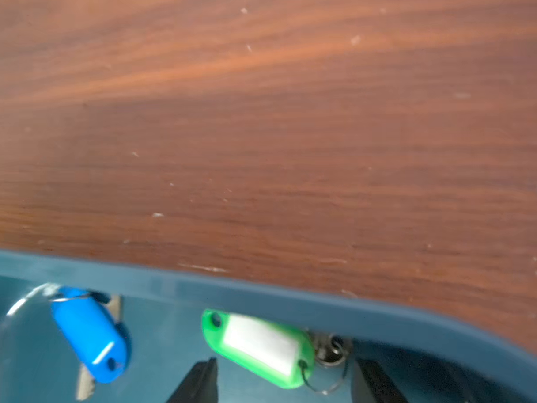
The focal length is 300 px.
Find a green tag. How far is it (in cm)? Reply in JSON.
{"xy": [269, 347], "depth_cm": 10.9}
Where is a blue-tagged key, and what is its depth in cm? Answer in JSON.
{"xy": [83, 320], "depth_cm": 13.9}
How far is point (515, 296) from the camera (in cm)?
10.3
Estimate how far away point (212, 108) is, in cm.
14.5
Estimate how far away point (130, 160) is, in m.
0.154
